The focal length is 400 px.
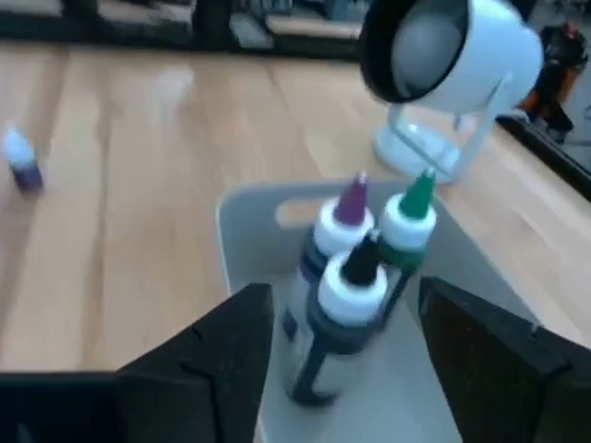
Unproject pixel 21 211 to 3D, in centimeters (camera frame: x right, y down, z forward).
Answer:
(-19.8, -0.8, 29.4)

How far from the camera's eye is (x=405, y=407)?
0.23 m

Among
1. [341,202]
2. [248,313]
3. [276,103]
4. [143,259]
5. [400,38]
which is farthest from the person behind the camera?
[276,103]

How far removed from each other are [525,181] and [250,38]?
0.40 m

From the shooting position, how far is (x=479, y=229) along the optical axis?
1.194ft

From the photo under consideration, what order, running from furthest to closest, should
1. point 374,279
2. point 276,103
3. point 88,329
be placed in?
1. point 276,103
2. point 88,329
3. point 374,279

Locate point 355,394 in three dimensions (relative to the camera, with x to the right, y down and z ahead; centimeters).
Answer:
(3.5, 10.0, 22.8)

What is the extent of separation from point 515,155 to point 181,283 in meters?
0.43

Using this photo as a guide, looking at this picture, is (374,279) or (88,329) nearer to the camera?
(374,279)

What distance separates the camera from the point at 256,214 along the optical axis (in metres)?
0.24

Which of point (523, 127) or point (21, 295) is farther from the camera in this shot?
point (523, 127)

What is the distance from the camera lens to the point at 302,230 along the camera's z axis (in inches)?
9.78

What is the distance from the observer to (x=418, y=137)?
1.462 feet

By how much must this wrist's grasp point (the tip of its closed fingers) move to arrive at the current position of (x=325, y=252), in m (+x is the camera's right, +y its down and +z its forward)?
(0.000, -0.004, 0.082)

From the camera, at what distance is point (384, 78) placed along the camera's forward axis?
36.6 cm

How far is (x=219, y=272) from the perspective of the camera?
0.923 ft

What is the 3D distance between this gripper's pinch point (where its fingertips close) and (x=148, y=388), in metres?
0.07

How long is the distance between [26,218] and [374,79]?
299 mm

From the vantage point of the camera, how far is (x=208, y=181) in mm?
353

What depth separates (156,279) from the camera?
269 mm

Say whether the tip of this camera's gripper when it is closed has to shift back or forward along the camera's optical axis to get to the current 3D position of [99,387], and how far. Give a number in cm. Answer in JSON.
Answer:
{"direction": "back", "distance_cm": 7.3}

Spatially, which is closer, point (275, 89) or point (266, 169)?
point (266, 169)

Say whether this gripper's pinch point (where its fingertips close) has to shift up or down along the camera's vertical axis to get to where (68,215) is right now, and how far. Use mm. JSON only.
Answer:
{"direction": "up", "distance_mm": 23}

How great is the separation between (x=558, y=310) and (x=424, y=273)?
0.14m

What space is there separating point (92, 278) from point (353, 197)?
0.18m

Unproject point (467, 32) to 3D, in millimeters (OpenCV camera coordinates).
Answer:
(123, -136, 281)

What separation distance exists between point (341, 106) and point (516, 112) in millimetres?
232
